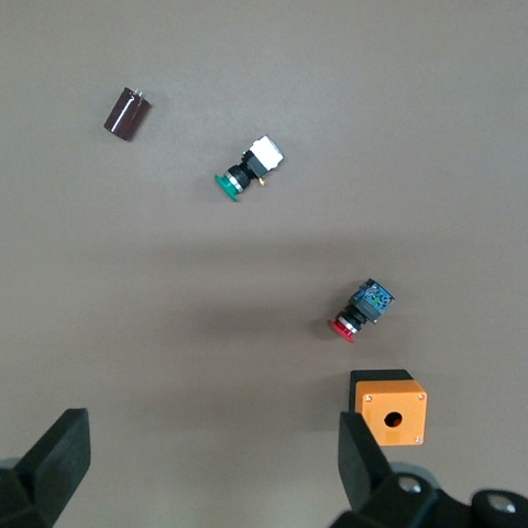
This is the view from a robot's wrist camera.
Prompt: fingertips to the little dark maroon cylindrical capacitor, full move in tool frame pls
Report lengths in cm. Answer in JSON. Use signs: + is right and up and forward.
Response: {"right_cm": -12, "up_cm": 20, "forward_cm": 33}

